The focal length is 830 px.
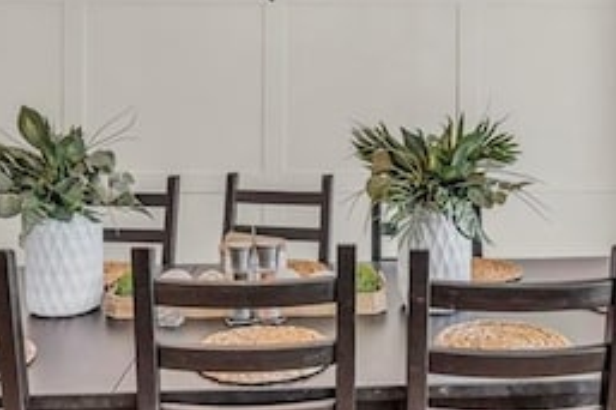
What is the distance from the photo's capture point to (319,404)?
153cm

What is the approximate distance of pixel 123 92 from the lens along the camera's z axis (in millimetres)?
3576

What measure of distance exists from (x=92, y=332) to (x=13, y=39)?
6.80ft

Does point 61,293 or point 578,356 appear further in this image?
point 61,293

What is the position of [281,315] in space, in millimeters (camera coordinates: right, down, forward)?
(-62, 260, 2036)

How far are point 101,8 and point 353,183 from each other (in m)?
1.33

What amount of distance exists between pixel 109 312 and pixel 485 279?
0.99 meters

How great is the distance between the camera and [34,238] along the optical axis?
202cm

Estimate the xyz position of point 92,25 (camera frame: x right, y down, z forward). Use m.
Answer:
(-0.93, -0.78, 3.54)

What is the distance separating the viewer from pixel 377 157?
206 cm

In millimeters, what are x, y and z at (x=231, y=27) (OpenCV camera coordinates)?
(-332, -775, 3541)

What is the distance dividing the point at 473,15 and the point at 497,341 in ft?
7.07

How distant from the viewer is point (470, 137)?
1964mm

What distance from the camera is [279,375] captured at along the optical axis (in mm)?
1595

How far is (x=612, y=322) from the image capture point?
4.75 feet

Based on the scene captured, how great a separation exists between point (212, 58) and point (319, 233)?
1109 millimetres

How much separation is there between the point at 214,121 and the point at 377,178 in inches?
66.1

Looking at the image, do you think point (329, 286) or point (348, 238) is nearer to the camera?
point (329, 286)

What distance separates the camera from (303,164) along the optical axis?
3.61m

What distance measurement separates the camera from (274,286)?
1.43 meters

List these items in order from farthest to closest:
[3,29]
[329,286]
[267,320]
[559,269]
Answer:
[3,29] > [559,269] > [267,320] > [329,286]

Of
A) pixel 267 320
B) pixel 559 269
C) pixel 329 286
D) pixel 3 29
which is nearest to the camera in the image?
pixel 329 286

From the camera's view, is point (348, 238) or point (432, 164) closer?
point (432, 164)
